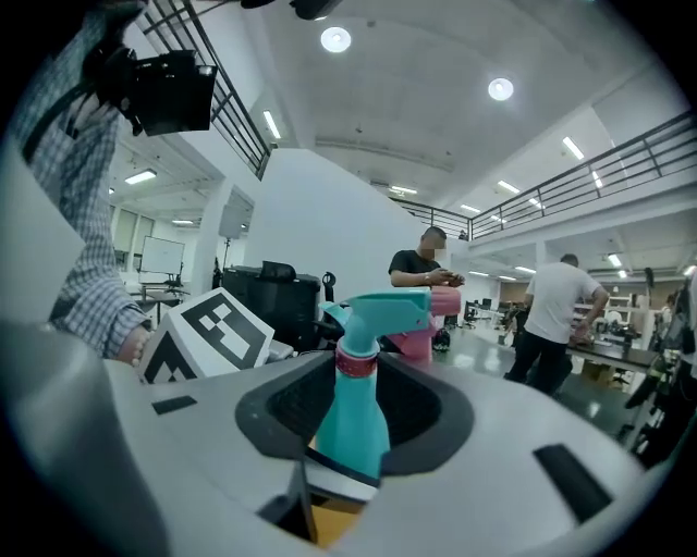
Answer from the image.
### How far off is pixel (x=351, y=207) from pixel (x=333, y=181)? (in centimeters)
60.4 centimeters

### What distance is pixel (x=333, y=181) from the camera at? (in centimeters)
Around 274.2 centimeters.

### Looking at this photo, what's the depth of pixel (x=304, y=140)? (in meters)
Estimated at 3.764 meters.

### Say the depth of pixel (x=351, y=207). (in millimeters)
Maybe 2772 millimeters.

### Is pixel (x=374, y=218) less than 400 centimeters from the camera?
yes

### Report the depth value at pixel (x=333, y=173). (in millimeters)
I'd estimate 2738 millimeters.

